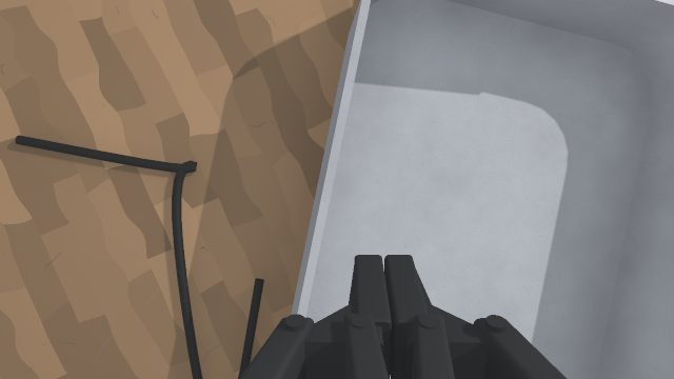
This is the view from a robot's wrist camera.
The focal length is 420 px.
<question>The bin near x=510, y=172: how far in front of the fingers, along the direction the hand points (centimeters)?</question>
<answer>The bin near x=510, y=172 is 14.6 cm ahead.</answer>
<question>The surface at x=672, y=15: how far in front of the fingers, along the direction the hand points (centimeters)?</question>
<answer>The surface at x=672, y=15 is 14.1 cm ahead.</answer>
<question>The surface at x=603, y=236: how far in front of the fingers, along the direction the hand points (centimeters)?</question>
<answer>The surface at x=603, y=236 is 14.0 cm ahead.</answer>
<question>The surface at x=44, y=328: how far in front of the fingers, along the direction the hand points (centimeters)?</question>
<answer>The surface at x=44, y=328 is 8.4 cm ahead.</answer>
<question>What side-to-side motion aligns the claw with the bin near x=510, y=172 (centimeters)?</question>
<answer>For the bin near x=510, y=172: 9.3 cm right.</answer>
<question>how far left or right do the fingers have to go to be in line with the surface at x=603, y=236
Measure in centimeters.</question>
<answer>Something like 15.8 cm right.</answer>
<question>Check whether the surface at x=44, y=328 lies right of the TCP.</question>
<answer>No</answer>
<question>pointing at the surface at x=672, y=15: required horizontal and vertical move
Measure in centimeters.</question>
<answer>Move the gripper 16.5 cm right and 8.3 cm up.</answer>
